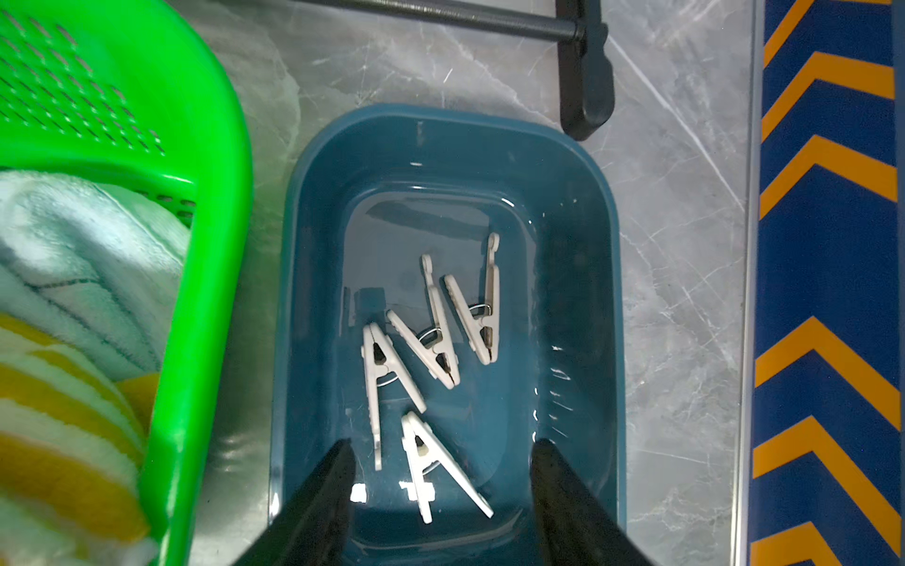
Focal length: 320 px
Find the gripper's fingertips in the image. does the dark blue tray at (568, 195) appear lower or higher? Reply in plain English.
The dark blue tray at (568, 195) is higher in the image.
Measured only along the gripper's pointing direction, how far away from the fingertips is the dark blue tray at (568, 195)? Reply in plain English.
Along the tool axis, the dark blue tray at (568, 195) sits beyond the tool tip by 128 mm.
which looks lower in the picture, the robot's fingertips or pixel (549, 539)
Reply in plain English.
Pixel (549, 539) is lower in the picture.
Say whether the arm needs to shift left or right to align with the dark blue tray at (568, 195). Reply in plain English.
To bring the tool in line with the dark blue tray at (568, 195), nudge it right.
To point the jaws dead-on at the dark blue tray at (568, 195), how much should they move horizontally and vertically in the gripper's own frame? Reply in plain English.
In the end effector's frame, pointing the fingers straight at the dark blue tray at (568, 195) calls for a shift of 73 mm to the right and 43 mm up.
